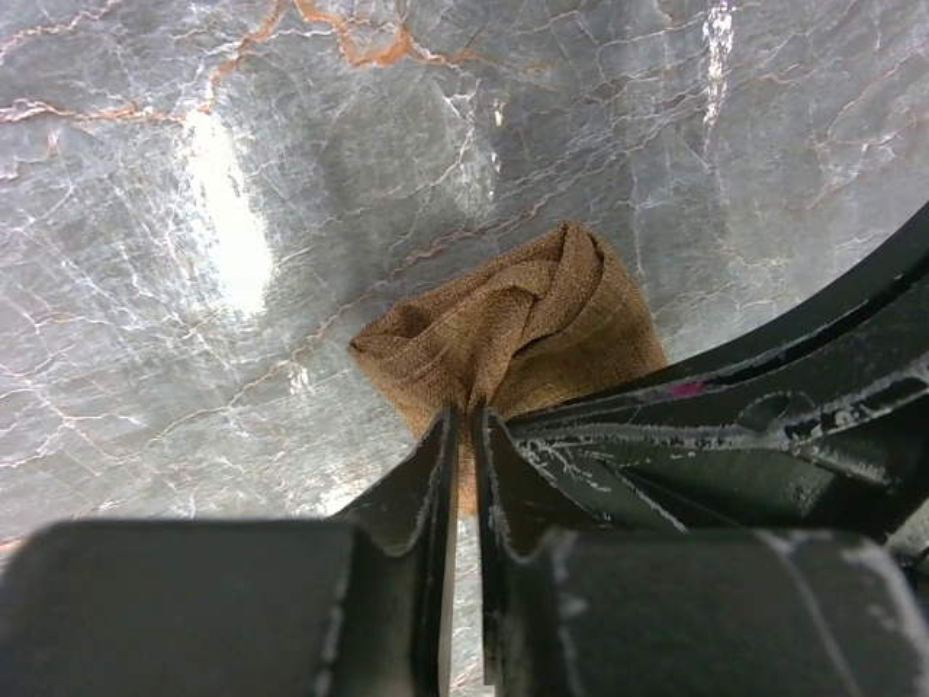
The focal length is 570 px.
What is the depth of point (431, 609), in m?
0.058
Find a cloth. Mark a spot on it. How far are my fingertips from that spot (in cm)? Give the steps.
Where the fingertips would meet: at (466, 422), depth ≈ 14.9 cm
Cloth: at (546, 325), depth ≈ 14.5 cm
Ahead = object depth - fingertip depth = 14.5 - 14.9 = -0.4 cm
Right of the fingertips ≈ 2.0 cm
Down from the fingertips ≈ -2.5 cm
Straight-line distance = √(ahead² + right² + down²) = √((-0.4)² + 2.0² + (-2.5)²) = 3.2 cm
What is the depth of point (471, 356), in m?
0.146
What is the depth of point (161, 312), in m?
0.152
